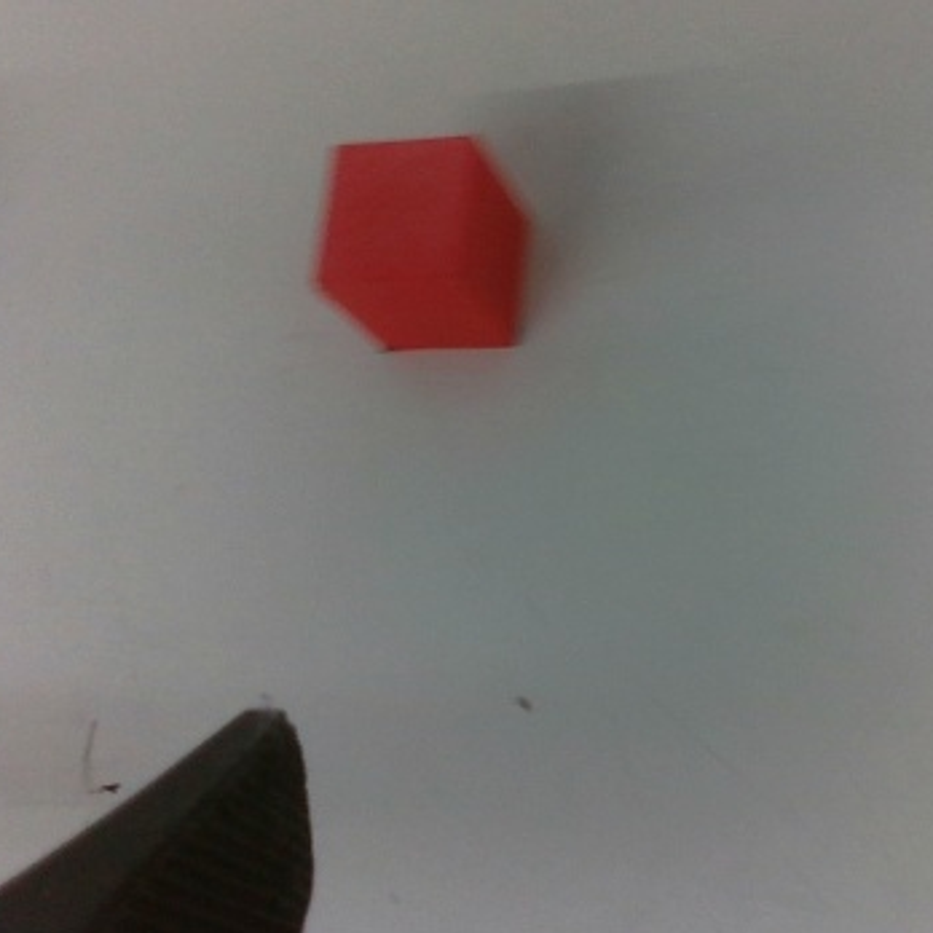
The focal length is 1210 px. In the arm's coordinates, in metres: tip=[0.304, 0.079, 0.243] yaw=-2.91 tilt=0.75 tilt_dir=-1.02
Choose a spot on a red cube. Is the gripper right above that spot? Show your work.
Red cube: pixel (422, 264)
Where the gripper would land: (877, 889)
Gap right in the image ≈ -0.117 m
Gap up in the image ≈ 0.175 m
Image right, in the arm's axes = (cos(yaw), sin(yaw)) = (cos(-2.91), sin(-2.91)) = (-0.973, -0.230)
Image up, in the arm's axes = (-sin(yaw), cos(yaw)) = (0.230, -0.973)
Move = gap right × image right + gap up × image up = -0.117 × (-0.973, -0.230) + 0.175 × (0.230, -0.973) = (0.154, -0.143) m
Goal = tip + move = (0.304, 0.079) + (0.154, -0.143) = (0.458, -0.064) m
Distance to move = √(0.154² + (-0.143)²) = 0.210 m
Lined up (within 0.02 m)? 0.210 ≥ 0.02, so no
